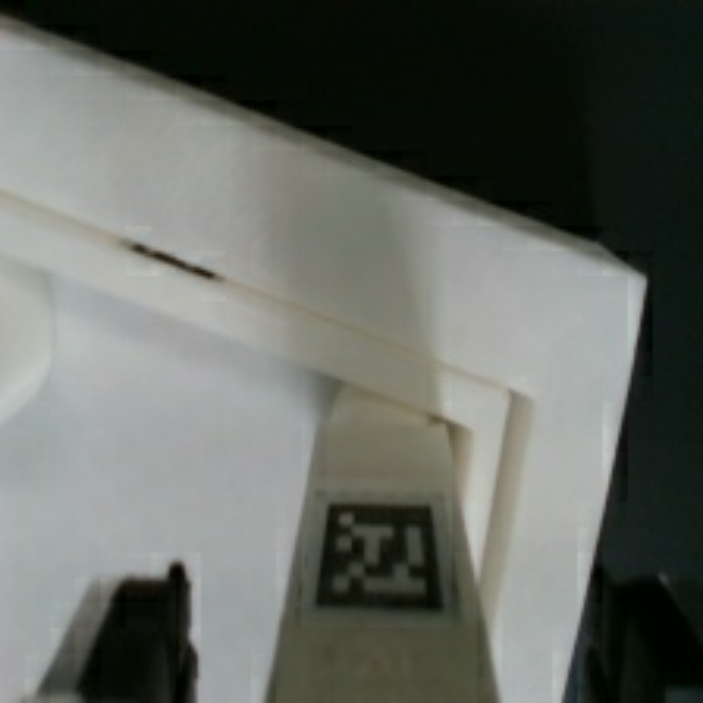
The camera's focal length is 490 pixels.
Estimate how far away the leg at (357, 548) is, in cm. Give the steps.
True span ≈ 2.8 cm
Edges: (299, 546), (465, 553)
Apparent span = √((465 - 299)² + (553 - 546)²) = 166 px
Distance = focal length · true span / apparent span = 490 · 2.8 / 166 = 8.3 cm
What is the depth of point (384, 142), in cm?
13.3
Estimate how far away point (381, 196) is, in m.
0.108
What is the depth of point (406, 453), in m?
0.106
